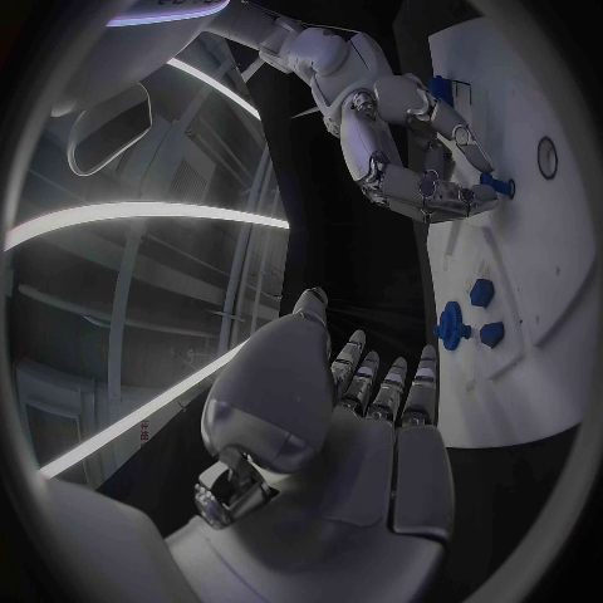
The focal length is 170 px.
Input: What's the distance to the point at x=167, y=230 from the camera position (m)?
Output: ~1.653 meters
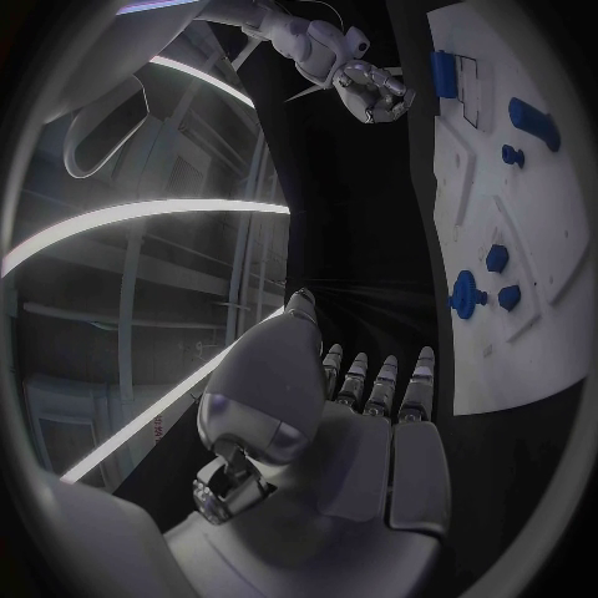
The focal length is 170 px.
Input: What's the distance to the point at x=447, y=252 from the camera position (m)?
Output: ~0.256 meters
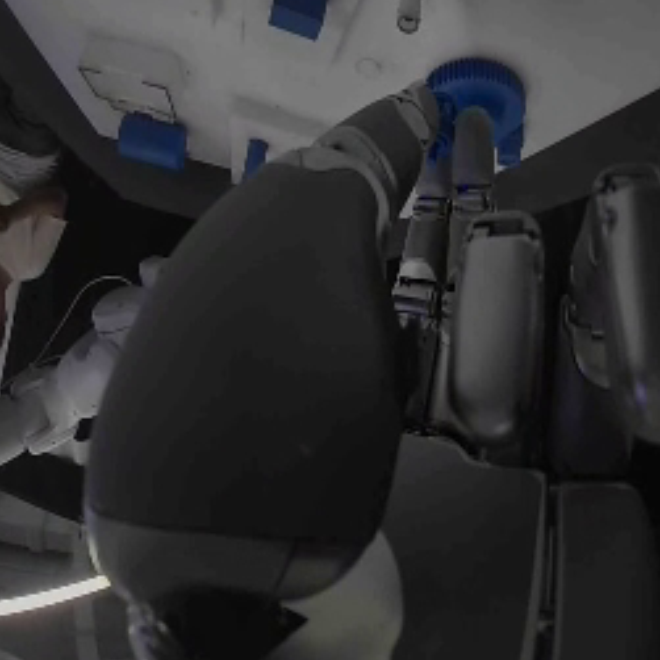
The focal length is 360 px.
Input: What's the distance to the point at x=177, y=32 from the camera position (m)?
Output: ~0.164 meters
